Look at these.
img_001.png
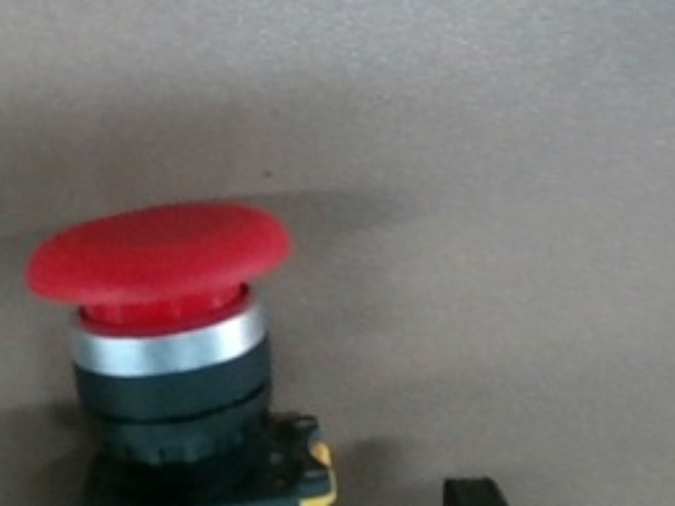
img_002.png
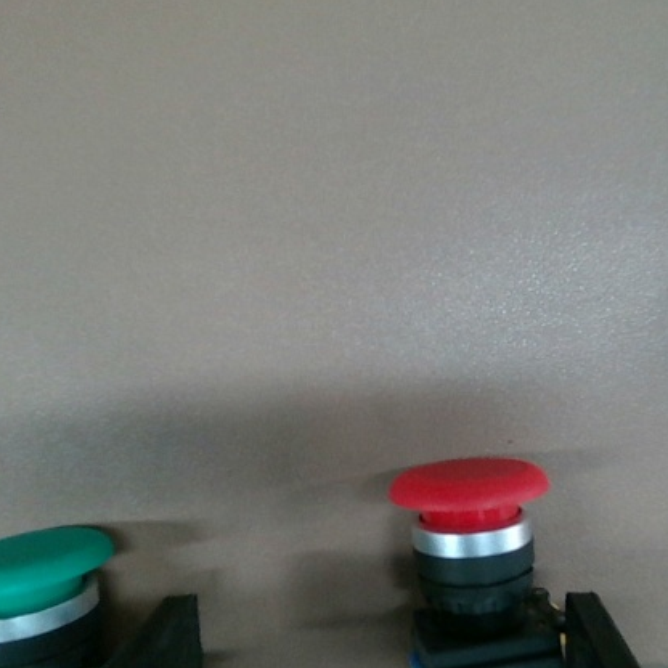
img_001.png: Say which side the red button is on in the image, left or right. left
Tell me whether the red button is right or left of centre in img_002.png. right
